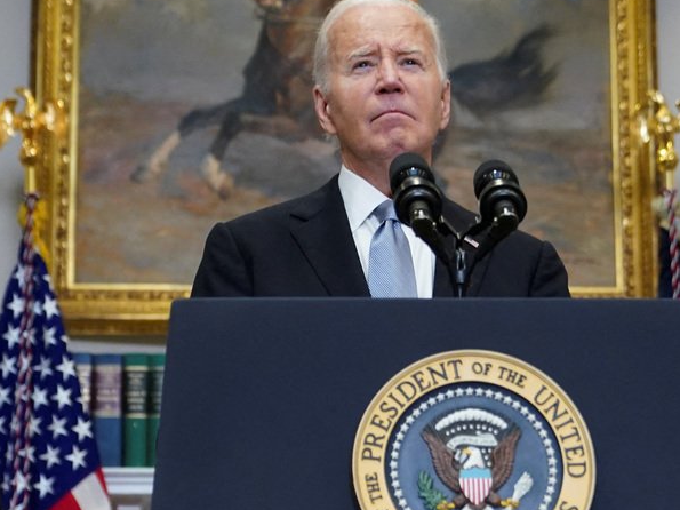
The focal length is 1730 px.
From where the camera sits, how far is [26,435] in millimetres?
4484

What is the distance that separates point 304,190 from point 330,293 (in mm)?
2655

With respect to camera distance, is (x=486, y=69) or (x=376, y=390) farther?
(x=486, y=69)

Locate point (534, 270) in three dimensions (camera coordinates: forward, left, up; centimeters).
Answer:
(248, -28, -2)

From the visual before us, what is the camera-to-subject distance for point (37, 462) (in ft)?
14.7

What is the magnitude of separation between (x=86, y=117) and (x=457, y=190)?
110 centimetres

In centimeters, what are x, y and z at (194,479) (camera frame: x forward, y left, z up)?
(169, 14, -22)

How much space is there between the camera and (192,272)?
492 centimetres

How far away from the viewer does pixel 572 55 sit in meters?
5.15

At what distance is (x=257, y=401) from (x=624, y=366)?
1.23 ft

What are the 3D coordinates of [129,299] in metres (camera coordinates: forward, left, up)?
(4.92, 0.59, -0.12)

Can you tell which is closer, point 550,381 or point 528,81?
point 550,381

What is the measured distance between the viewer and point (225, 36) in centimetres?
514

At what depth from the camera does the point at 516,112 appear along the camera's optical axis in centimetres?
512

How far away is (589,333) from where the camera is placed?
177 centimetres

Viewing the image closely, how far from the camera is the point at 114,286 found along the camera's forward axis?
493 cm

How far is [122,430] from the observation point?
4.75 m

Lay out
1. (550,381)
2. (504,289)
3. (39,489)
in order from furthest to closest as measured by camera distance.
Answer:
(39,489) → (504,289) → (550,381)

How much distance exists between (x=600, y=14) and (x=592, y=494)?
3.65 metres

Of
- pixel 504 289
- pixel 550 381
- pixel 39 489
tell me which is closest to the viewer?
pixel 550 381

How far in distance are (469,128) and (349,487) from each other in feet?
11.5

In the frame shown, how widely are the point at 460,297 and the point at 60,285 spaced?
322 cm
